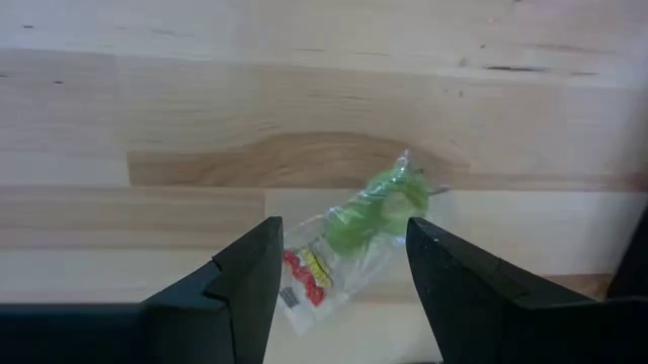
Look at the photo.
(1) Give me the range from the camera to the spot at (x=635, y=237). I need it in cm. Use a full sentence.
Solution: The distance from the camera to the spot at (x=635, y=237) is 15.4cm.
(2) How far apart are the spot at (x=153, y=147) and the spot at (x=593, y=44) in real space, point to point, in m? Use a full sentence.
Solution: The vector from the spot at (x=153, y=147) to the spot at (x=593, y=44) has a length of 0.160m.
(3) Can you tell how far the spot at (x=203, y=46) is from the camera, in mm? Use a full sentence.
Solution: The spot at (x=203, y=46) has a depth from the camera of 102mm.
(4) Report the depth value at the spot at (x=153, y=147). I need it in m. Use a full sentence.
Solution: Looking through the camera, the spot at (x=153, y=147) is about 0.111m away.
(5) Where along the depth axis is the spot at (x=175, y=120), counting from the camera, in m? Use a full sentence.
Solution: The z-distance from the camera to the spot at (x=175, y=120) is 0.109m.
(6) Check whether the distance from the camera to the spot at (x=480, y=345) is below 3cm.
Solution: nope
